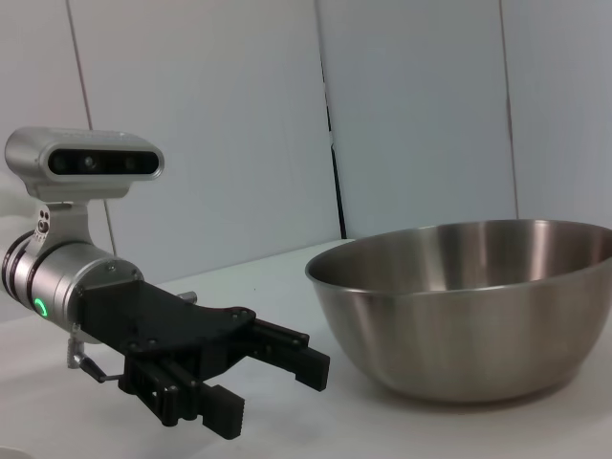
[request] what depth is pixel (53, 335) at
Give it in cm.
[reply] approx. 71.2 centimetres
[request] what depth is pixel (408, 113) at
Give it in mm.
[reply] approx. 872 millimetres
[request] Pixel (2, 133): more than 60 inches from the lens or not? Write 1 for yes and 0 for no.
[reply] 0
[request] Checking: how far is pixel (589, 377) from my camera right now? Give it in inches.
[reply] approx. 15.9 inches
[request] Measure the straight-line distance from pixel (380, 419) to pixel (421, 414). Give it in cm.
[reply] approx. 2.7 centimetres
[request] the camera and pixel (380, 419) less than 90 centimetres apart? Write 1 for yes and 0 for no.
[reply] 1
